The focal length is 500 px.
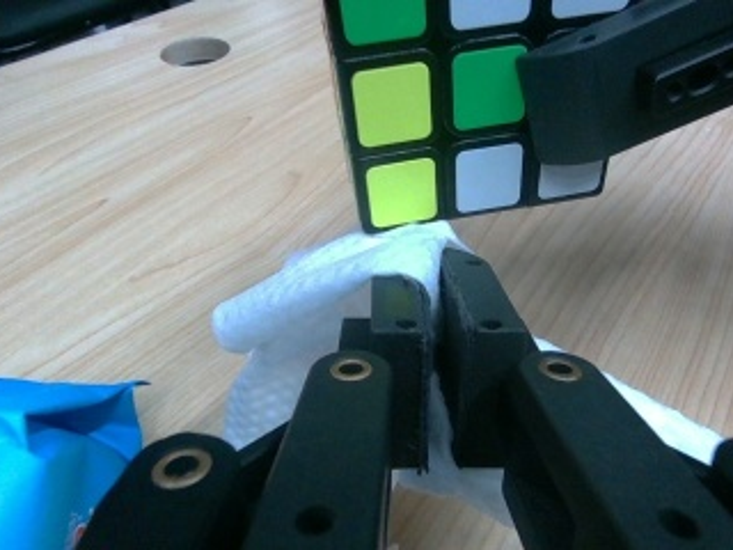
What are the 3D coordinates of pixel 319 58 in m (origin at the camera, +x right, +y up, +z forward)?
(-0.033, 0.155, 0.354)

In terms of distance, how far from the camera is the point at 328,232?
23.0cm

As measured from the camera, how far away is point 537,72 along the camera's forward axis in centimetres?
8.7

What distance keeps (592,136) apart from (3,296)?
0.738ft

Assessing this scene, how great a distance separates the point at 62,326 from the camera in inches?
7.63

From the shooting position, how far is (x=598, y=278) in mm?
208

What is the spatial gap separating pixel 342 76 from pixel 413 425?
0.061 metres

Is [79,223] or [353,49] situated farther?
[79,223]

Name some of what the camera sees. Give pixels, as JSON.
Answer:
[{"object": "white wipe", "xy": [294, 310]}]

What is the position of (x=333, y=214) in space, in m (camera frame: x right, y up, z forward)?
(-0.016, 0.029, 0.238)

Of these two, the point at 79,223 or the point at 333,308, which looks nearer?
the point at 333,308

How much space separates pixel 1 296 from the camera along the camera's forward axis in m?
0.205

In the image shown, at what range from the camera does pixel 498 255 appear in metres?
0.218

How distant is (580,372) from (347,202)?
18.4 cm

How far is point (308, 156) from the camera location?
27.1cm

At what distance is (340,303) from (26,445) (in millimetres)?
68

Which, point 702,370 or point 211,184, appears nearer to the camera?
point 702,370

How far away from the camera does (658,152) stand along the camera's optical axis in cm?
27.2
